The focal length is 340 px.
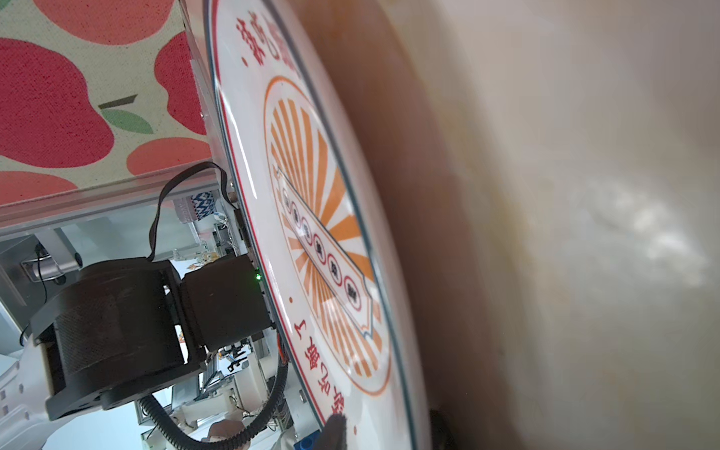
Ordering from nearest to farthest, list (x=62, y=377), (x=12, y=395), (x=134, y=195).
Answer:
(x=62, y=377) < (x=12, y=395) < (x=134, y=195)

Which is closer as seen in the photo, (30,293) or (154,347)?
(154,347)

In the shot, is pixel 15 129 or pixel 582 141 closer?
pixel 582 141

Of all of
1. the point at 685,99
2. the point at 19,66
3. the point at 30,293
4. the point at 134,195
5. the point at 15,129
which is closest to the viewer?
the point at 685,99

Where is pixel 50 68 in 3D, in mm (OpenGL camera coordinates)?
(-336, 158, -399)

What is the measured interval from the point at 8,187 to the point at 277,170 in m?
0.565

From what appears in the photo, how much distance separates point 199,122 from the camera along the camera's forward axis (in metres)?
0.544

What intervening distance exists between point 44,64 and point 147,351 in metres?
0.355

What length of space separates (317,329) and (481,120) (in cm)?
13.8

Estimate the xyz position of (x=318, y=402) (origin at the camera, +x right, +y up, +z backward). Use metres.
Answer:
(-0.021, -0.089, -0.178)

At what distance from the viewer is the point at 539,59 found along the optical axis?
0.039m

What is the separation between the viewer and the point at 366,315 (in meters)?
0.103

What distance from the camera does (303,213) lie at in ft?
0.438

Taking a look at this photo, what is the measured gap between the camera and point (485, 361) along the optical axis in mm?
65

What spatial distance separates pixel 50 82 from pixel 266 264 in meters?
0.391

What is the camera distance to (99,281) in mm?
234

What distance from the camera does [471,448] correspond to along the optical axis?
0.259 feet

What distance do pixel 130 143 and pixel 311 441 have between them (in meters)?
0.496

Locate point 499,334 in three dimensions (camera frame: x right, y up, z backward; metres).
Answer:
(0.026, -0.019, -0.059)

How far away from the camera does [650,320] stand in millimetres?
35

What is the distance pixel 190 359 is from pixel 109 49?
0.357 m

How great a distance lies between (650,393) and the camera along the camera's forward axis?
0.037 m
